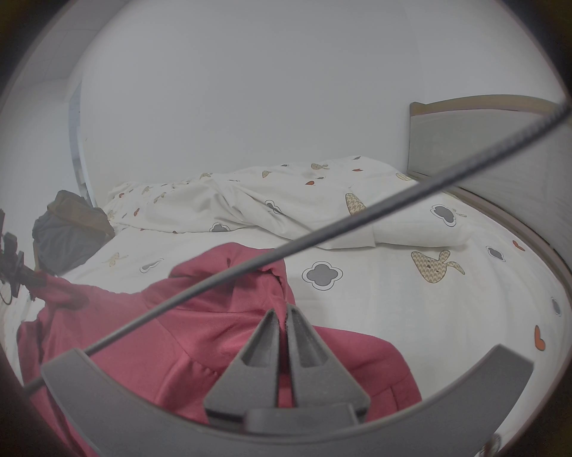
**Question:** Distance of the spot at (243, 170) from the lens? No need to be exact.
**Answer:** Somewhere near 0.68 m.

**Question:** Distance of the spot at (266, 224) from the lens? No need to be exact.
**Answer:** Somewhere near 0.26 m.

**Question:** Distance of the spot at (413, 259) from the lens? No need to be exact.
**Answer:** Somewhere near 0.17 m.

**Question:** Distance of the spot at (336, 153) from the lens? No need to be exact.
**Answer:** Somewhere near 0.73 m.

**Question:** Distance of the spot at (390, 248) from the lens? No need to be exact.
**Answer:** Somewhere near 0.20 m.

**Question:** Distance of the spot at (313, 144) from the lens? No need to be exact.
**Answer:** Somewhere near 0.72 m.

